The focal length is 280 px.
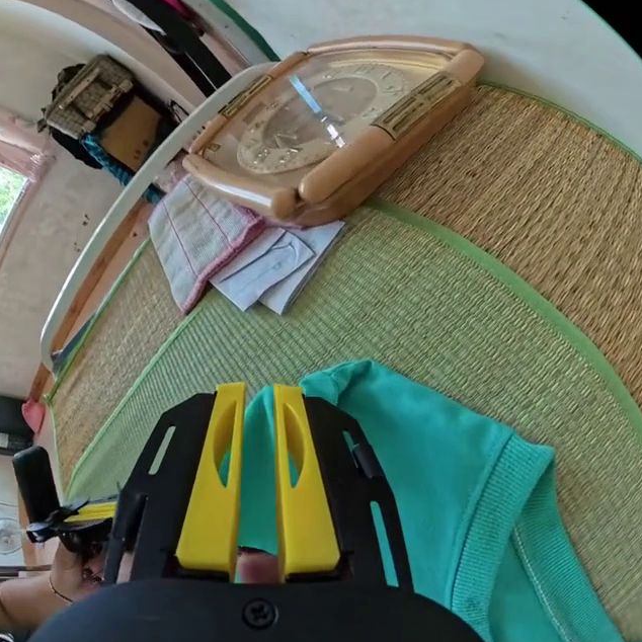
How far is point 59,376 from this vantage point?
1.725 feet

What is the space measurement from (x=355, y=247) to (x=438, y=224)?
0.280ft

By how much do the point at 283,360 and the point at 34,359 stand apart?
3692 millimetres

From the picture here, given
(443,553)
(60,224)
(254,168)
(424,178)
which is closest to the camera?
(443,553)

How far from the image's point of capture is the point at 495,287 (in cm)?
21.9

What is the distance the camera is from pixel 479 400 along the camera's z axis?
18.8cm

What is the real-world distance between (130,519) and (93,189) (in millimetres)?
2869

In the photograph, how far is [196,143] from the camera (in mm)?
468

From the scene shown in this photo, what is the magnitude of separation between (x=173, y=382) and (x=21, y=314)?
3.178 m

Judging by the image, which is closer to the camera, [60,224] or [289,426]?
[289,426]

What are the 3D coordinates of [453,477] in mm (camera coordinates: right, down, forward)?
(98, 101, 168)

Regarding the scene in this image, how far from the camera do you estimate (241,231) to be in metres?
0.368

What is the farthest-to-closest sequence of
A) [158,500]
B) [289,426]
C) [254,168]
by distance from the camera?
[254,168] → [289,426] → [158,500]

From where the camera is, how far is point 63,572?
117 millimetres

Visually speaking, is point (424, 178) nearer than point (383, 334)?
No

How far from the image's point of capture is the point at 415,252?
0.262m

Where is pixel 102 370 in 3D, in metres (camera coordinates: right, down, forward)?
(-0.432, 0.078, 0.445)

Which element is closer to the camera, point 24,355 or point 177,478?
point 177,478

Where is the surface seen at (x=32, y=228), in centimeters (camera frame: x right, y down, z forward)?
(-241.9, -104.5, 161.5)

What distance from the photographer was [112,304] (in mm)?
523

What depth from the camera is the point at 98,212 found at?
1.974 m

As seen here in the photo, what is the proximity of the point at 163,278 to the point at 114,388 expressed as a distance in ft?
0.718

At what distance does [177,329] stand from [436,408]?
0.344m
